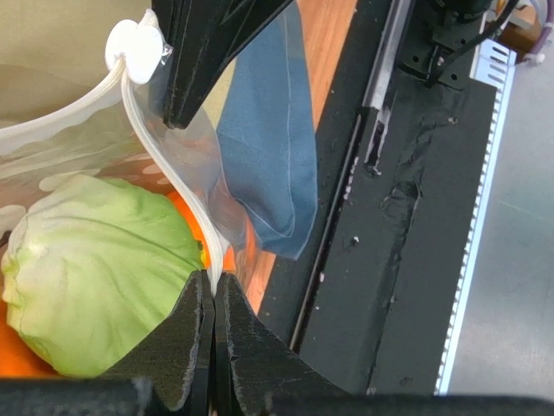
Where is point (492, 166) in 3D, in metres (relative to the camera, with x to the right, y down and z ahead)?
(0.192, -0.037, 0.491)

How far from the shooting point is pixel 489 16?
52.5 cm

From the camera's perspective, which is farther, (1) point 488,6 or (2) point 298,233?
(1) point 488,6

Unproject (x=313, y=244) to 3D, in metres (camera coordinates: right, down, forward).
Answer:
(0.028, 0.030, 0.428)

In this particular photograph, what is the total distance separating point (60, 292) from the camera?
193mm

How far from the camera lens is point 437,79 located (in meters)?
0.486

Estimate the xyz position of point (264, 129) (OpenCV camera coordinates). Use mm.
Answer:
(-9, -51, 344)

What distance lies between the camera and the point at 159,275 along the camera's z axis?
0.666 ft

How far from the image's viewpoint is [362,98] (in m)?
0.480

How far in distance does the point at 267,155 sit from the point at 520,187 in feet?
0.886

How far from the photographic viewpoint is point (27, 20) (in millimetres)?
271

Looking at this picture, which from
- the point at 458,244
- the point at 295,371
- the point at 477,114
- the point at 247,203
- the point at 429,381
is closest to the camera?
the point at 295,371

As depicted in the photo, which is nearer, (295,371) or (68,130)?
(295,371)

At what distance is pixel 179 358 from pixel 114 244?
0.414 ft

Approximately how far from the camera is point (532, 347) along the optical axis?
0.461 meters

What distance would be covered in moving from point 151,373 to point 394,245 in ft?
1.257

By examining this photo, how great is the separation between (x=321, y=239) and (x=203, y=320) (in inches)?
12.98

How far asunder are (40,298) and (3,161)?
0.055 m

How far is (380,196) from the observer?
45.1cm

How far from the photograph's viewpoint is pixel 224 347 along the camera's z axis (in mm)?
92

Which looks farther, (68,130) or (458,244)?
(458,244)

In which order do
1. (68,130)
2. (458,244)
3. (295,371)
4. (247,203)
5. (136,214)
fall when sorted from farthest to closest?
(458,244)
(247,203)
(136,214)
(68,130)
(295,371)
